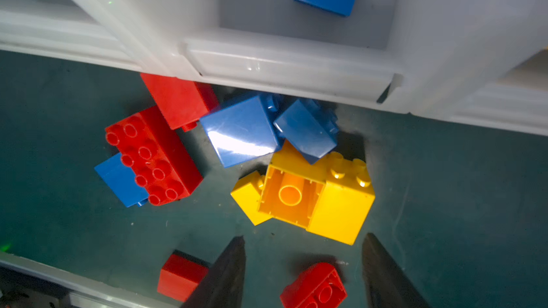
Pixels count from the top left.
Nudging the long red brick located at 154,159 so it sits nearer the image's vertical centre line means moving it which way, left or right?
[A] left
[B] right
B

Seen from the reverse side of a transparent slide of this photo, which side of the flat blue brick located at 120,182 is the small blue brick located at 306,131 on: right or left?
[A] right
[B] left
B

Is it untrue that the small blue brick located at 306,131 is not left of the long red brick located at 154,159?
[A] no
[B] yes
A

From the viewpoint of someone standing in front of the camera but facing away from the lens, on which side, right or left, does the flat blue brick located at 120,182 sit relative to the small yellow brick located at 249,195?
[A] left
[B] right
A

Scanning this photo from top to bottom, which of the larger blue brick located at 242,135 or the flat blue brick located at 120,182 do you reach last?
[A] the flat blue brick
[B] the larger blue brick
A

